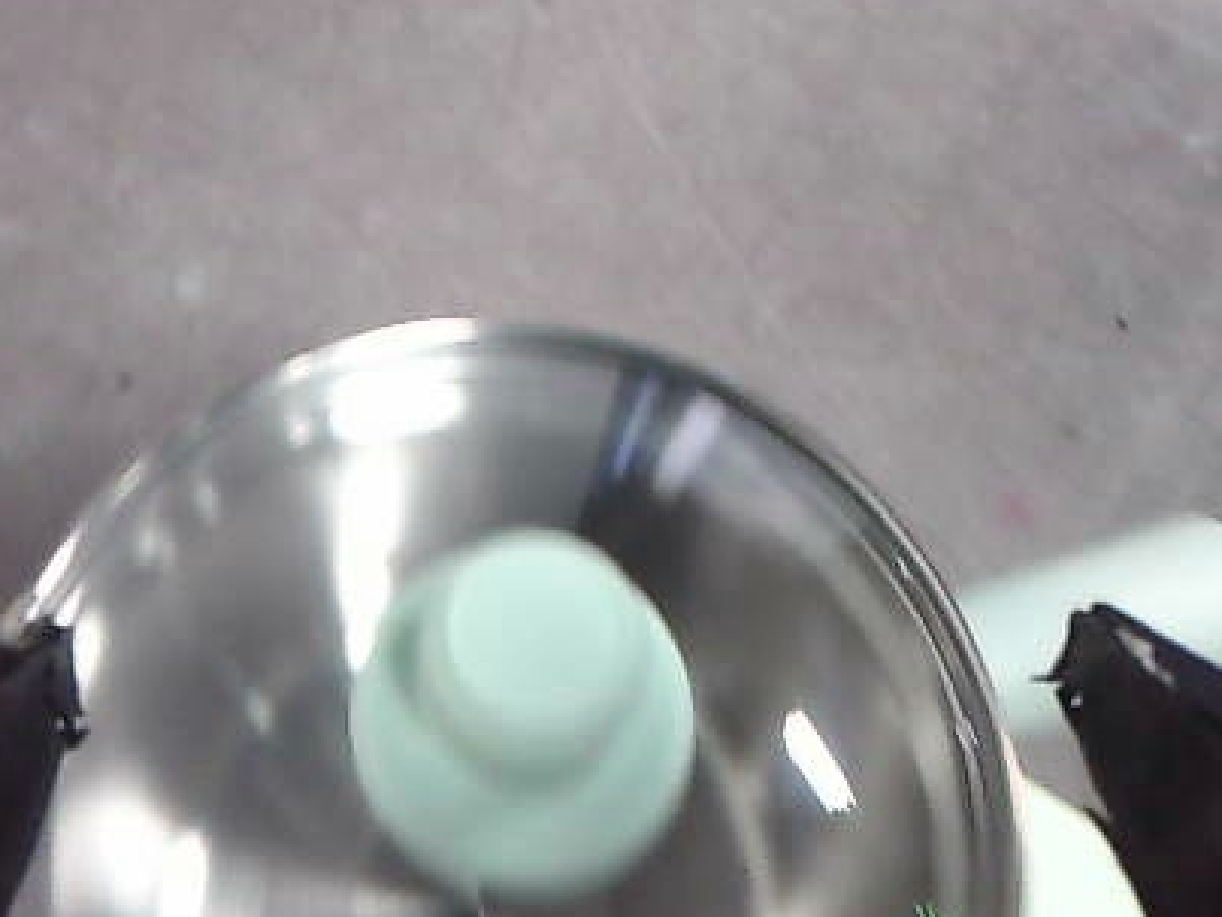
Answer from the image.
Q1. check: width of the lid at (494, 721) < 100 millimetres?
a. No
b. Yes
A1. b

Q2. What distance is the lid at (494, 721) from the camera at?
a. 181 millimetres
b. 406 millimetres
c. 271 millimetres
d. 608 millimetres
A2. a

